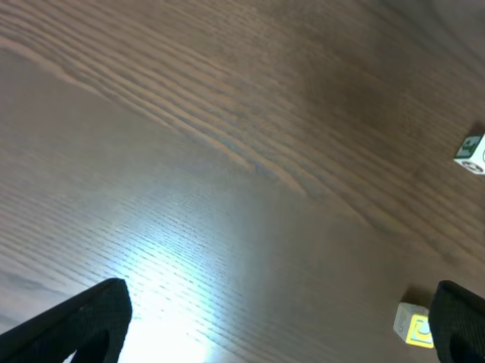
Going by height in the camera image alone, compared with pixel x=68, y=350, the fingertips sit higher.
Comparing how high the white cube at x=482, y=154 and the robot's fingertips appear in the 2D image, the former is higher.
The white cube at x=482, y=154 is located 30.5cm from the end effector's fingertips.
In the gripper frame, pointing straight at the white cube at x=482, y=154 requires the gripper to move down.
